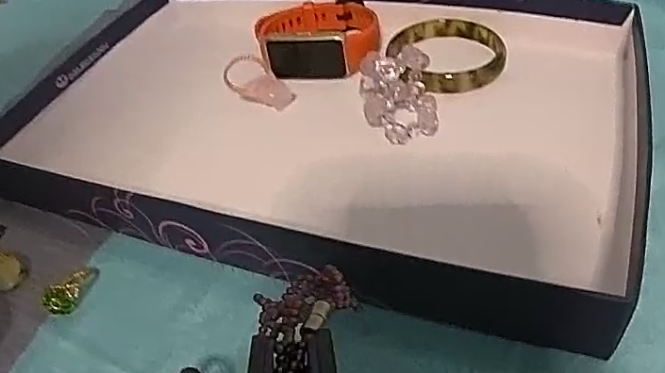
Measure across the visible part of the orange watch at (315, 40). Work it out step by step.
Real span ≈ 6.3 cm
Edge pixels: (257, 40), (380, 40)
Apparent span = 380 - 257 = 123 px
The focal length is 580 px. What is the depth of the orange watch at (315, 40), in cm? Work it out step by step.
Depth = focal length × real span / apparent span = 580 × 6.3 / 123 = 29.7 cm
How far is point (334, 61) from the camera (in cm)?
28.2
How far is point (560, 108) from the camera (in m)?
0.240
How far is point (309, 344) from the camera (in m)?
0.115
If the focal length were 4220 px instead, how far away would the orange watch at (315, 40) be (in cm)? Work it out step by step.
Depth = focal length × real span / apparent span = 4220 × 6.3 / 123 = 216.1 cm
